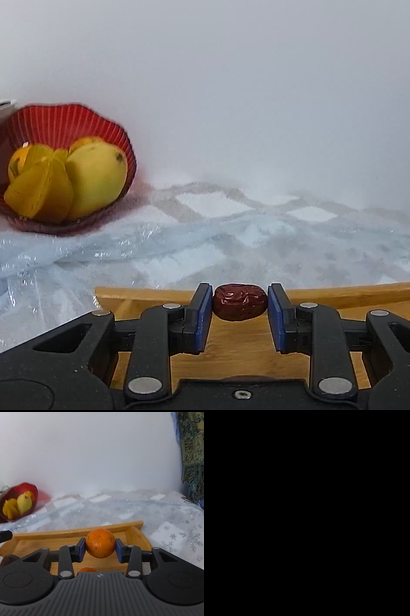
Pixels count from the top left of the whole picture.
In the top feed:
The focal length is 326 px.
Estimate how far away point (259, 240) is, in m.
0.390
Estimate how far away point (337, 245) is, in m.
0.410
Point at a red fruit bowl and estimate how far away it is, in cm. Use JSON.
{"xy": [58, 165], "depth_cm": 28.7}
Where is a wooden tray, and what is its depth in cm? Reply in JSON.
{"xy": [395, 289], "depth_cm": 28.8}
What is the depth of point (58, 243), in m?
0.271
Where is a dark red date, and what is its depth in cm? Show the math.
Pixel: (239, 308)
Edge pixels: (239, 283), (239, 321)
Apparent size = 321 - 283 = 38 px
Real size ≈ 1.7 cm
Distance = focal length · real size / apparent size = 326 · 1.7 / 38 = 14.6 cm
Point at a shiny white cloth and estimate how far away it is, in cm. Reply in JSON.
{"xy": [287, 235], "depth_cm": 41.6}
